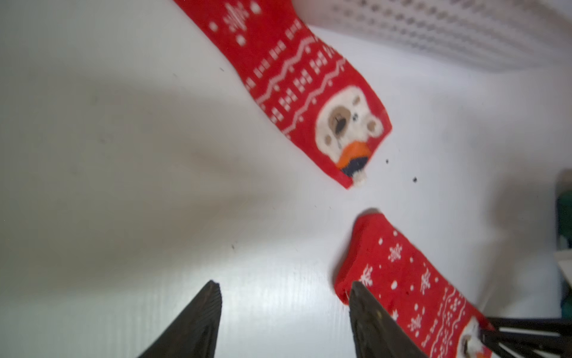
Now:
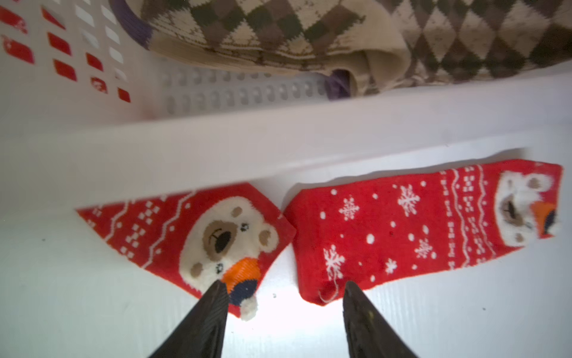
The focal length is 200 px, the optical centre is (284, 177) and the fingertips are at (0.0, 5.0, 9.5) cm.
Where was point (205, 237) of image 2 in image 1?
[330, 118]
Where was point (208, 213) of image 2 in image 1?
[339, 95]
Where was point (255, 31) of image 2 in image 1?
out of view
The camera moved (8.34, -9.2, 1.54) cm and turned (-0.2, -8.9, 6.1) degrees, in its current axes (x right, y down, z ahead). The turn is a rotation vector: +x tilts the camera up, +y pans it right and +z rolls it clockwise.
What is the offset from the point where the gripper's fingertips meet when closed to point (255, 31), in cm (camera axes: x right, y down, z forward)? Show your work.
Match in image 1: out of view, so can't triangulate
Estimated depth ≈ 11.2 cm
Right of the camera ≈ -1.6 cm
Down from the camera ≈ -7.6 cm
From the fingertips = (right, down, depth) - fingertips = (-1.6, -7.6, 11.2) - (0.0, 5.0, 9.5) = (-1.6, -12.6, 1.7) cm
If I closed now, would that point be between the fingertips? no
